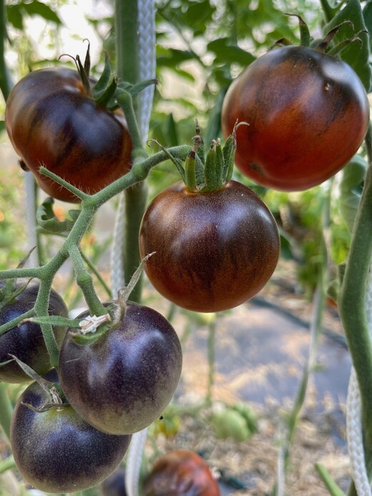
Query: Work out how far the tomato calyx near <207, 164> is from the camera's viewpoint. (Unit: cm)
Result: 25.9 centimetres
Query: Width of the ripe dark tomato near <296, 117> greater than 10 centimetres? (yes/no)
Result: no
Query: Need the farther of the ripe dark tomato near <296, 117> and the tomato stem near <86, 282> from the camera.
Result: the ripe dark tomato
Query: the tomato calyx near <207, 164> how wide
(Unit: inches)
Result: 1.4 inches
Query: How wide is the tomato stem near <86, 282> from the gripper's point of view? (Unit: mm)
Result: 6 millimetres
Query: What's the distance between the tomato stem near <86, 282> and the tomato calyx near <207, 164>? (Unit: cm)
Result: 6.8 centimetres
